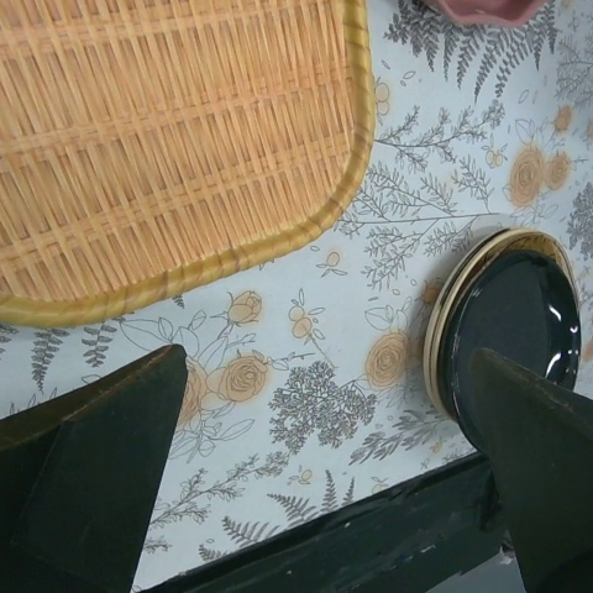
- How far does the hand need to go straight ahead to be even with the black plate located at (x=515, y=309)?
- 14.2 centimeters.
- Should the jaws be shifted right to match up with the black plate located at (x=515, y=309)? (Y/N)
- Y.
